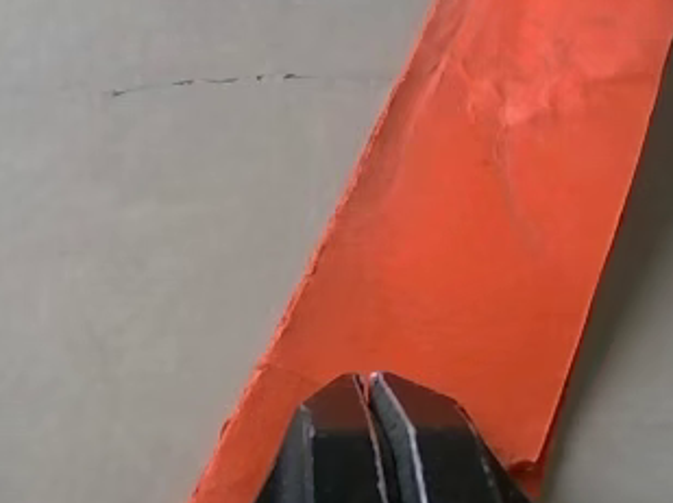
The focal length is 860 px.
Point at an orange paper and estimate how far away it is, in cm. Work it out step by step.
Location: (454, 275)
Endpoints: (297, 290), (553, 419)
Size in the image = sqrt((553 - 297)**2 + (419 - 290)**2) = 287 px
Physical size ~ 3.7 cm
Distance from the camera = focal length * physical size / size in the image = 860 * 3.7 / 287 = 11.1 cm
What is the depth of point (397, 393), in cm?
9.1
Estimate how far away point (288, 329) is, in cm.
11.2
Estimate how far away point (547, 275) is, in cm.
11.1
